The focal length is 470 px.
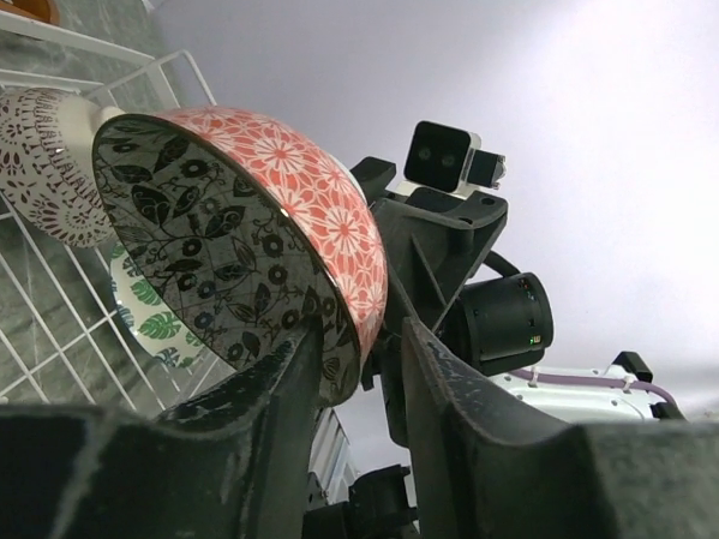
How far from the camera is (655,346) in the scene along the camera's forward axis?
78.2 cm

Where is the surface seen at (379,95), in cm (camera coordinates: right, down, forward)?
(3.2, -27.3, 73.5)

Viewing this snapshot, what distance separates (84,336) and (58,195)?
4.91 inches

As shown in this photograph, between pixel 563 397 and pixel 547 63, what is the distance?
53.1cm

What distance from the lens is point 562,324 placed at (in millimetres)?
790

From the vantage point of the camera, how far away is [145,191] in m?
0.176

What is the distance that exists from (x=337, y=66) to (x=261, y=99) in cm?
13.4

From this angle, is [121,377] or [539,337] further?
[121,377]

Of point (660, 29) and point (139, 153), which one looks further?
point (660, 29)

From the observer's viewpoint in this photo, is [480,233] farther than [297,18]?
No

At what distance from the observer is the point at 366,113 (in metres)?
0.743

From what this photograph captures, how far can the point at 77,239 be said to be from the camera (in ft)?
1.022

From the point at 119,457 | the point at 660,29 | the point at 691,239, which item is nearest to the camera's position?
the point at 119,457

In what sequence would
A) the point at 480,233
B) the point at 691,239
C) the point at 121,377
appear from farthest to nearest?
the point at 691,239 → the point at 121,377 → the point at 480,233

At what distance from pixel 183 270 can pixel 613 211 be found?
72.7cm

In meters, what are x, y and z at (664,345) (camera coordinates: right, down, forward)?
(0.516, 0.128, 0.780)

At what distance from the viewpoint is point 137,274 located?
0.347 meters

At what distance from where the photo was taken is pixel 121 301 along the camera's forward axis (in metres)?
0.340

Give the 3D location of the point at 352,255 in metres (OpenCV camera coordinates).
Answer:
(-0.002, -0.004, 0.124)

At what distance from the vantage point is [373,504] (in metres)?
0.500

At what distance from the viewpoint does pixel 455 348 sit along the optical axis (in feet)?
1.091

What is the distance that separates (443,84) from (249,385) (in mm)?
717

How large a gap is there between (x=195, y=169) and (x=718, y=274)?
0.858m
